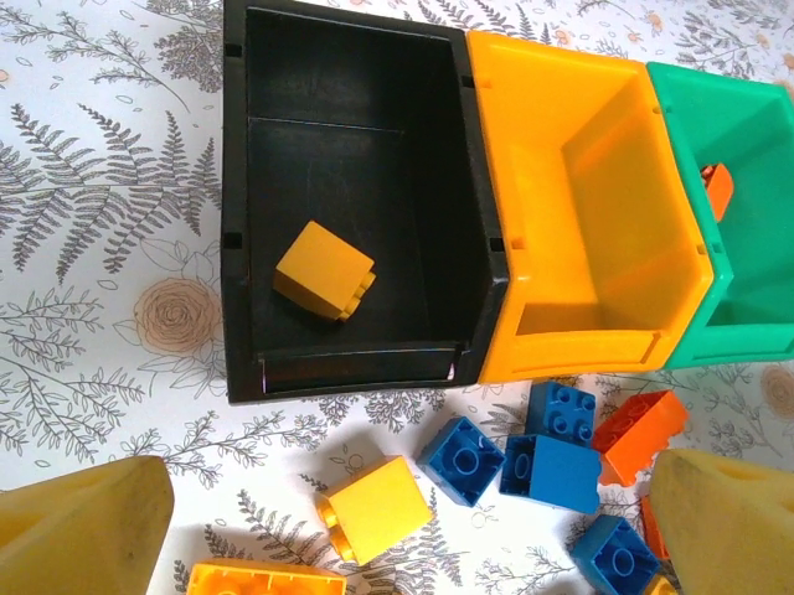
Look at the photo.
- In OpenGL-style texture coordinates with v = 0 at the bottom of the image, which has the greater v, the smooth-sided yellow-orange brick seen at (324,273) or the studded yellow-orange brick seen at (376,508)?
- The smooth-sided yellow-orange brick
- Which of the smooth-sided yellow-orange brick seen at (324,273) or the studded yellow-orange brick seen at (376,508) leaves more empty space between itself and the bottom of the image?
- The smooth-sided yellow-orange brick
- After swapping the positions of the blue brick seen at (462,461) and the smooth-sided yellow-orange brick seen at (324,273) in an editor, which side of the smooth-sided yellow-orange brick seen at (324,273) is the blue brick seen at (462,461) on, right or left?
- Left
